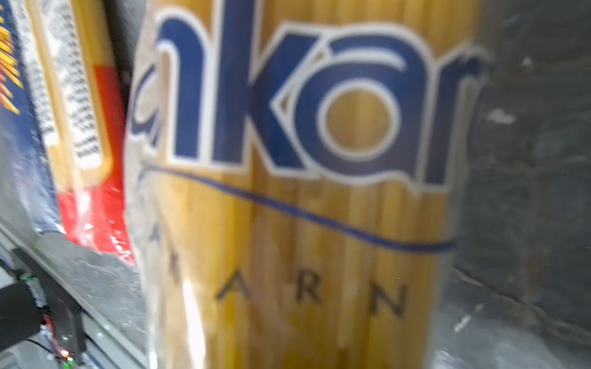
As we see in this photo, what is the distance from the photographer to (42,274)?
0.411m

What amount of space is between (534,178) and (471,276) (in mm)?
33

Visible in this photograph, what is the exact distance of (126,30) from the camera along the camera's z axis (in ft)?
0.650

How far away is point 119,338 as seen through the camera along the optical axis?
12.41 inches

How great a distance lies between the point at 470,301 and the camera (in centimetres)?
11.9

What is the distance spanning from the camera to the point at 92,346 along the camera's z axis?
366 mm

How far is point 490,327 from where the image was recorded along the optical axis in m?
0.118

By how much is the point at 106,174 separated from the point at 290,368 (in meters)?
0.168

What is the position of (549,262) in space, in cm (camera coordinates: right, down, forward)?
(6.7, 1.9, 10.4)

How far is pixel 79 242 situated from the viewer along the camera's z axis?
220 millimetres

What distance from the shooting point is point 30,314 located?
0.393m

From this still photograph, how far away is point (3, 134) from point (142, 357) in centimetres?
19.1

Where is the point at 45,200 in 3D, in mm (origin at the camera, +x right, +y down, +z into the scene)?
(-173, 10, 246)

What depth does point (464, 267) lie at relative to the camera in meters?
0.118

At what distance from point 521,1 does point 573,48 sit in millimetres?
16

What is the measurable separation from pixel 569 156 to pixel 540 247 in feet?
0.079

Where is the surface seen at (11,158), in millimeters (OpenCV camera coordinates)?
(-209, -18, 259)
